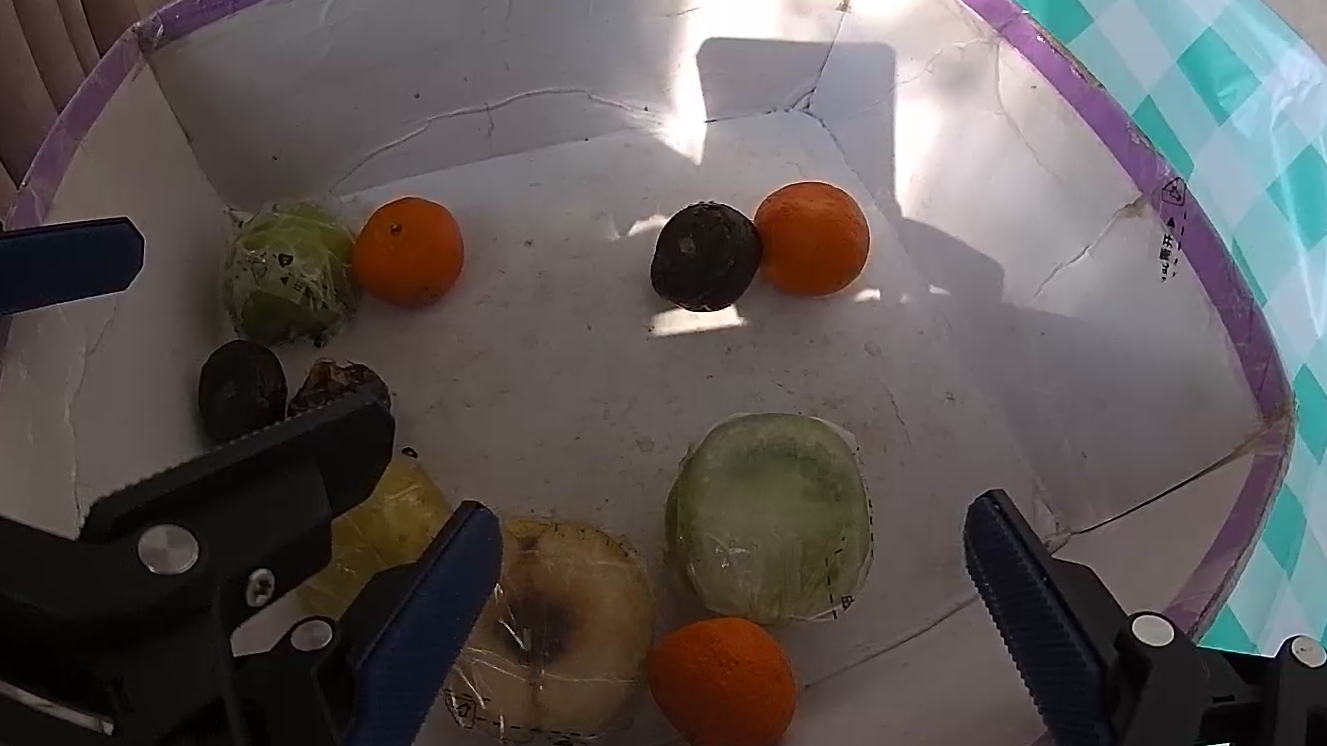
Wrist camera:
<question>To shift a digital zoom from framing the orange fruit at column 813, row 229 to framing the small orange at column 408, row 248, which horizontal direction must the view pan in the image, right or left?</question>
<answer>left</answer>
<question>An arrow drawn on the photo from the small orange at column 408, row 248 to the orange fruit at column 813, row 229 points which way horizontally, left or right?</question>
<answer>right</answer>
